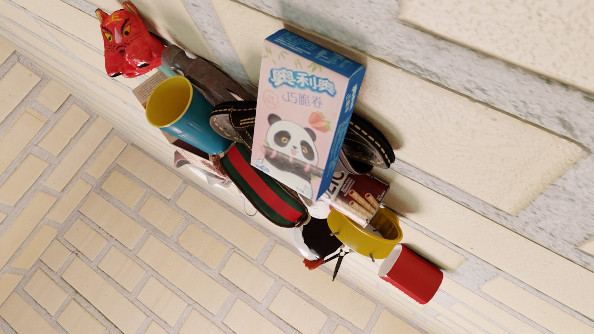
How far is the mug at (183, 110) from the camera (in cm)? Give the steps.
Endpoints: (147, 100), (232, 143)
Physical span ≈ 13.8 cm
Span in pixels = √((232 − 147)² + (143 − 100)²) = 95 px
Focal length ≈ 430 px
Distance = focal length × physical span ÷ span in pixels = 430 × 13.8 ÷ 95 = 62.5 cm
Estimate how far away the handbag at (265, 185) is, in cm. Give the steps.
Endpoints: (226, 153), (299, 226)
Physical span ≈ 16.0 cm
Span in pixels = √((299 − 226)² + (226 − 153)²) = 103 px
Distance = focal length × physical span ÷ span in pixels = 430 × 16.0 ÷ 103 = 66.8 cm
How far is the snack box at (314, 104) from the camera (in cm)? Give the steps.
Endpoints: (318, 44), (276, 179)
Physical span ≈ 13.8 cm
Span in pixels = √((318 − 276)² + (179 − 44)²) = 141 px
Distance = focal length × physical span ÷ span in pixels = 430 × 13.8 ÷ 141 = 42.1 cm
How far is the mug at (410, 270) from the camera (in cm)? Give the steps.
Endpoints: (385, 258), (436, 292)
Physical span ≈ 12.5 cm
Span in pixels = √((436 − 385)² + (292 − 258)²) = 61 px
Distance = focal length × physical span ÷ span in pixels = 430 × 12.5 ÷ 61 = 88.1 cm
